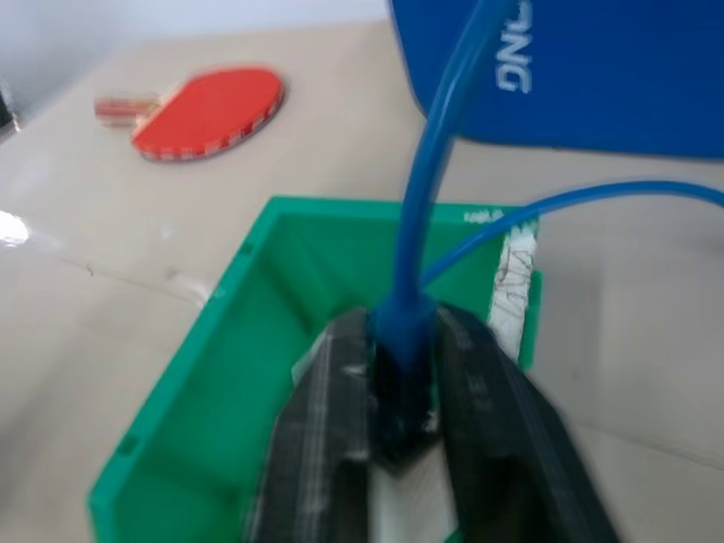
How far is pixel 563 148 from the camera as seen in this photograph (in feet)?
0.943

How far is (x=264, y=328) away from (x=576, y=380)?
0.142 meters

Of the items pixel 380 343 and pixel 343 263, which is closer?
pixel 380 343

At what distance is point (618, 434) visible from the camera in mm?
182

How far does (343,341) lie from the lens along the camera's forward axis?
7.9 cm

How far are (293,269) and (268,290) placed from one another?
0.061ft

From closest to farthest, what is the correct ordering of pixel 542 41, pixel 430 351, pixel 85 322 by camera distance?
pixel 430 351 → pixel 542 41 → pixel 85 322

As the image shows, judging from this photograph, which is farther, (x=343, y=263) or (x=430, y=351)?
(x=343, y=263)

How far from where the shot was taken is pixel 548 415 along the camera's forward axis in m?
0.066

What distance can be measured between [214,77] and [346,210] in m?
0.390

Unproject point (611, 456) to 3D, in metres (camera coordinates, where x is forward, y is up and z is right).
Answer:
(0.178, -0.074, 0.102)

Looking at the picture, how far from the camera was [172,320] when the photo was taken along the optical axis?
295 millimetres

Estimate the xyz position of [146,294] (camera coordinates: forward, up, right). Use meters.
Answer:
(0.318, -0.016, -0.151)

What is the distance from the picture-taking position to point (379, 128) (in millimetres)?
366

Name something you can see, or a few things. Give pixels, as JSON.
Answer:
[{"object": "blue cable", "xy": [420, 190]}]

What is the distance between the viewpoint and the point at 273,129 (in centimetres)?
41.6

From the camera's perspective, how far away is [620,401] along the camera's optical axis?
18.9 cm

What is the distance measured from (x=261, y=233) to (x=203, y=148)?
0.250 metres
